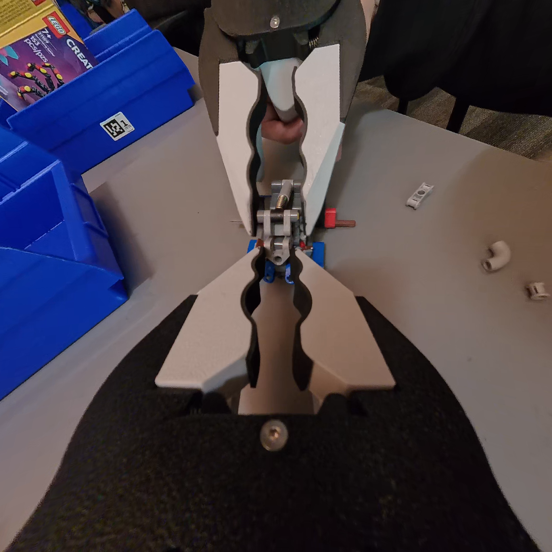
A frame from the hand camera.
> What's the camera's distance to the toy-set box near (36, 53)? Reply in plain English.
317 mm, roughly.
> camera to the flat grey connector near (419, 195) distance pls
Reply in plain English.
Its depth is about 173 mm.
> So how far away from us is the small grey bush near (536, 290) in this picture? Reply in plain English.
The small grey bush near (536, 290) sits about 128 mm away.
